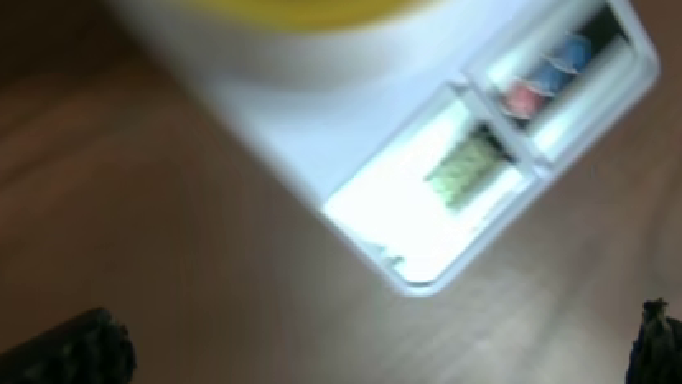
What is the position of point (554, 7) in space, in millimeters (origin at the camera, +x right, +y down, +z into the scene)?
(87, -75, 207)

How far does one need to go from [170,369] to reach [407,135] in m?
0.136

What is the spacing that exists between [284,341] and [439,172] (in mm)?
98

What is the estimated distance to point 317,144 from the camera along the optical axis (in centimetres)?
20.0

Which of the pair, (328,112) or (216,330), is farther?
(216,330)

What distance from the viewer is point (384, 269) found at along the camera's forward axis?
218mm

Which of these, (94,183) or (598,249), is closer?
(94,183)

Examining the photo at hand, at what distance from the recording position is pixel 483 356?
25.2 cm

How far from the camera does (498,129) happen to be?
21.5 cm

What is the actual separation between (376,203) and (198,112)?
0.078 m

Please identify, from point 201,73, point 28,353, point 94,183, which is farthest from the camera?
point 94,183

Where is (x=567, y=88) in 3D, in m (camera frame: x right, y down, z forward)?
(0.096, -0.044, 0.218)

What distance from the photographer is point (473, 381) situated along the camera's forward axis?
0.253 m

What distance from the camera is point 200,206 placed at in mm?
220

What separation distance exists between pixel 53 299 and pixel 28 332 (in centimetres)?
1.6

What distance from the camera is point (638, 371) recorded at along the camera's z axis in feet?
0.313

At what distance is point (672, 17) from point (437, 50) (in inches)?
5.21

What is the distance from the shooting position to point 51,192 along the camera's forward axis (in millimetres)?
211

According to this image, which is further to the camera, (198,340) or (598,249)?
(598,249)

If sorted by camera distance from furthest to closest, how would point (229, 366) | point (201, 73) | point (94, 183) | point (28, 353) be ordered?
point (229, 366)
point (94, 183)
point (201, 73)
point (28, 353)

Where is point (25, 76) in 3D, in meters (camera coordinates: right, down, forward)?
(-0.115, -0.043, 0.203)

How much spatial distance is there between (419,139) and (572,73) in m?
0.074

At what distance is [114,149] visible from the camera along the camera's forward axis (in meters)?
0.212
